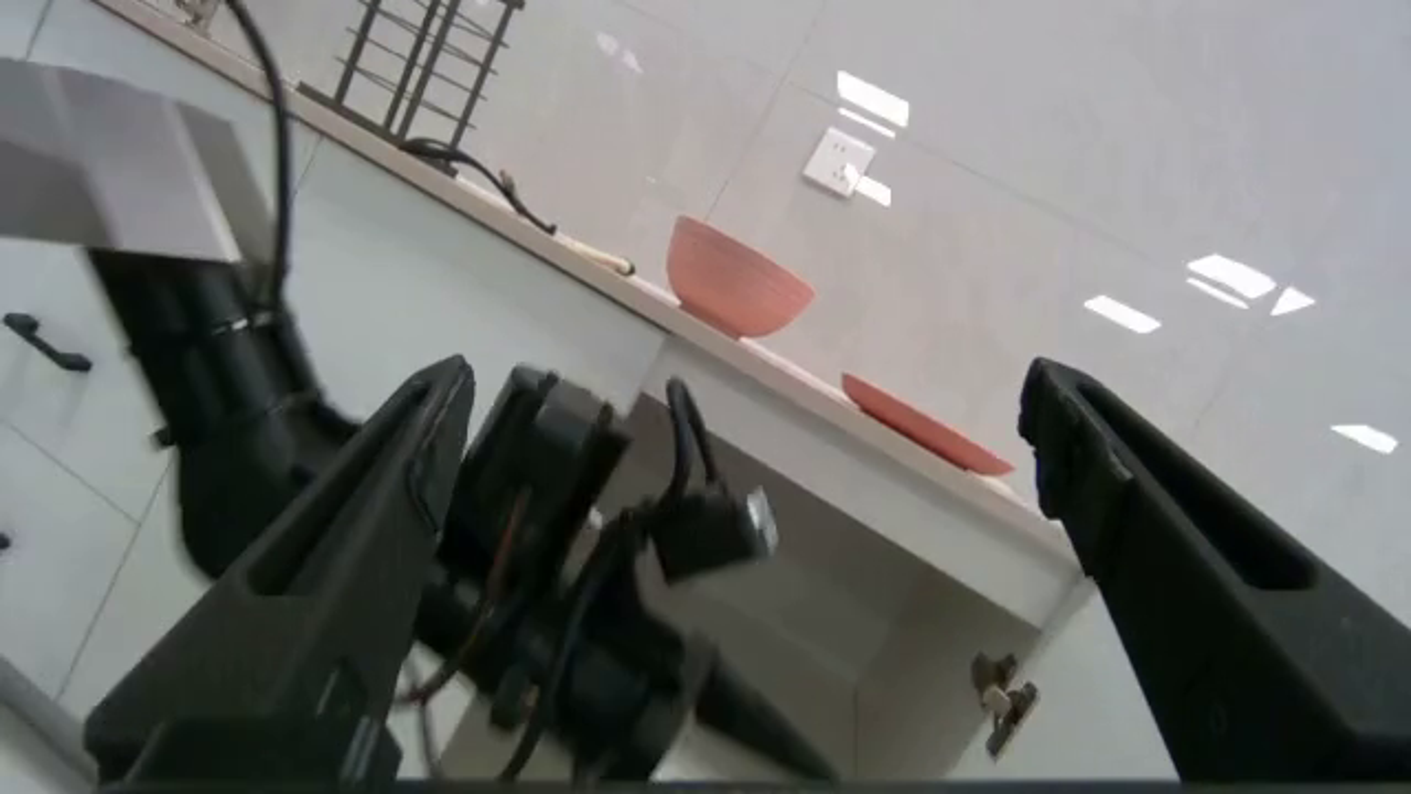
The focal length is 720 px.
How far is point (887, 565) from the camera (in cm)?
97.7
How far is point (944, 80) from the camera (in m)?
1.101
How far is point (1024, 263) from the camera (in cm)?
108.3
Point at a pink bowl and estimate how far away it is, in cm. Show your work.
Pixel: (737, 290)
Opposite edges: (669, 254), (792, 319)
Apparent size = √((792 - 669)² + (319 - 254)²) = 139 px
Actual size ≈ 12.6 cm
Depth = focal length × actual size / apparent size = 720 × 12.6 / 139 = 65.3 cm
